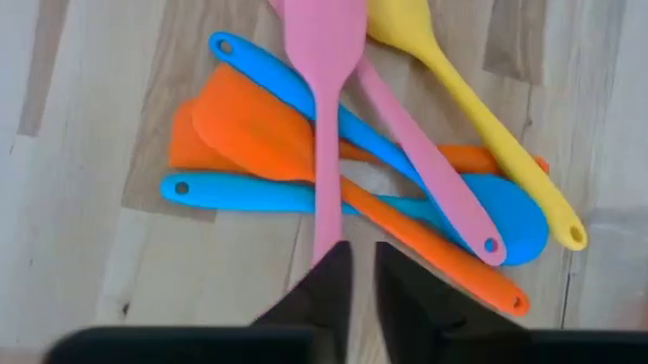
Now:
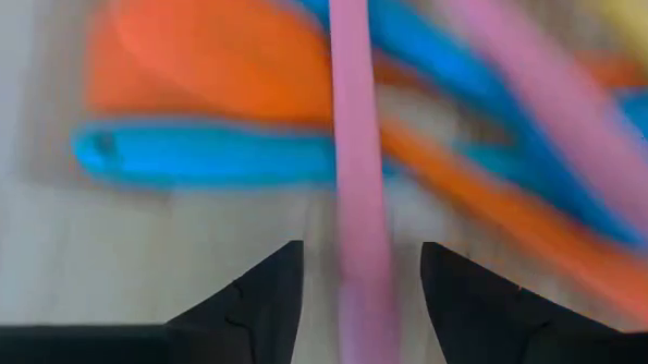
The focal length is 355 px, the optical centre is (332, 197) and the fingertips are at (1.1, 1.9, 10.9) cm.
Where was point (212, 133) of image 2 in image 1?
[244, 182]
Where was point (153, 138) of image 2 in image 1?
[208, 184]
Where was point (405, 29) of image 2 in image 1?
[359, 124]
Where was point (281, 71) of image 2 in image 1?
[285, 147]
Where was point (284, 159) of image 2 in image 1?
[284, 200]
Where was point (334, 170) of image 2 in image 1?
[314, 207]
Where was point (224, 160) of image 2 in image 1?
[250, 199]
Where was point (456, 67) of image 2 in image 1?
[385, 153]
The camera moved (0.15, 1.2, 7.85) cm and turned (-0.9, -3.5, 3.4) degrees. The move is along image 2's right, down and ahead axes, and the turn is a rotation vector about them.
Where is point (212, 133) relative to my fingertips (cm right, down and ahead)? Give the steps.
Match in image 1: (244, 182)
Lens distortion: small
With the camera's turn undone = (244, 182) rotated by (0.9, 3.5, -3.4) degrees = (266, 181)
Shift in x = 266 − 212 = 54 px
Pixels from centre = 266 − 332 = -66 px
Depth = (focal length × move right − pixels from centre × move ahead) ÷ shift = (355 × 0.15 − (-66) × 7.85) ÷ 54 = (53.25 − (-518.1)) ÷ 54 = 571.35 ÷ 54 = 10.6 cm
Right of the camera = (x − centre x) × depth ÷ focal length = (212 − 332) × 10.6 ÷ 355 = -3.6 cm
Down from the camera = (y − centre y) × depth ÷ focal length = (133 − 197) × 10.6 ÷ 355 = -1.9 cm
From the fingertips = (right, down, depth) − fingertips = (-3.6, -1.9, 10.6) − (1.1, 1.9, 10.9) = (-4.7, -3.8, -0.3) cm
Would the fingertips close on that exact spot? no
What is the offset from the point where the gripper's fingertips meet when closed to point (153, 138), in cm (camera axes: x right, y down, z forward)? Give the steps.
Match in image 1: (208, 184)
Lens distortion: small
With the camera's turn undone = (208, 184) rotated by (0.9, 3.5, -3.4) degrees = (231, 185)
Shift in x = 231 − 153 = 78 px
Pixels from centre = 231 − 332 = -101 px
Depth = (focal length × move right − pixels from centre × move ahead) ÷ shift = (355 × 0.15 − (-101) × 7.85) ÷ 78 = (53.25 − (-792.85)) ÷ 78 = 846.1 ÷ 78 = 10.8 cm
Right of the camera = (x − centre x) × depth ÷ focal length = (153 − 332) × 10.8 ÷ 355 = -5.4 cm
Down from the camera = (y − centre y) × depth ÷ focal length = (138 − 197) × 10.8 ÷ 355 = -1.8 cm
From the fingertips = (right, down, depth) − fingertips = (-5.4, -1.8, 10.8) − (1.1, 1.9, 10.9) = (-6.5, -3.7, -0.1) cm
Would the fingertips close on that exact spot? no
